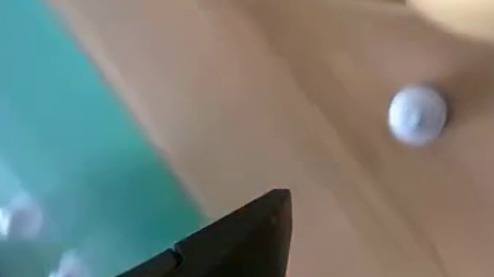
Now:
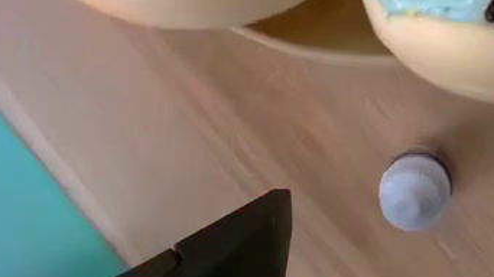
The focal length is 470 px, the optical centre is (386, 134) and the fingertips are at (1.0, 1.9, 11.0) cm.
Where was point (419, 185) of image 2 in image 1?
[421, 103]
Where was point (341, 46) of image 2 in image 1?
out of view
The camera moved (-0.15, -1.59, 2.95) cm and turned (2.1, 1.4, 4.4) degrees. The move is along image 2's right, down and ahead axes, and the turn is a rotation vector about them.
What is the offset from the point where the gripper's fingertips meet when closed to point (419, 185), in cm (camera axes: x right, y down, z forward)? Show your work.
Match in image 1: (421, 103)
Lens distortion: small
Corrected for the turn = (421, 103) rotated by (-2.1, -1.4, -4.4) degrees = (408, 118)
Shift in y = 118 - 185 = -67 px
Pixels from centre = 118 - 134 = -16 px
Depth = (focal length * move down - pixels from centre * move ahead) / shift = (470 * (-1.59) - (-16) * 2.95) / (-67) = (-747.3 - (-47.2)) / (-67) = -700.1 / (-67) = 10.4 cm
Right of the camera = (x - centre x) * depth / focal length = (419 - 386) * 10.4 / 470 = 0.7 cm
Down from the camera = (y - centre y) * depth / focal length = (185 - 134) * 10.4 / 470 = 1.1 cm
From the fingertips = (right, down, depth) - fingertips = (0.7, 1.1, 10.4) - (1.0, 1.9, 11.0) = (-0.3, -0.8, -0.6) cm
If I closed now, would that point be between the fingertips? yes
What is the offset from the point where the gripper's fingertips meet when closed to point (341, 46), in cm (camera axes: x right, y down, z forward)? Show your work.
Match in image 1: out of view, so can't triangulate
Depth ≈ 11.9 cm
Right of the camera = (x - centre x) * depth / focal length = (341 - 386) * 11.9 / 470 = -1.1 cm
Down from the camera = (y - centre y) * depth / focal length = (46 - 134) * 11.9 / 470 = -2.2 cm
From the fingertips = (right, down, depth) - fingertips = (-1.1, -2.2, 11.9) - (1.0, 1.9, 11.0) = (-2.1, -4.1, 0.9) cm
If I closed now, would that point be between the fingertips? no
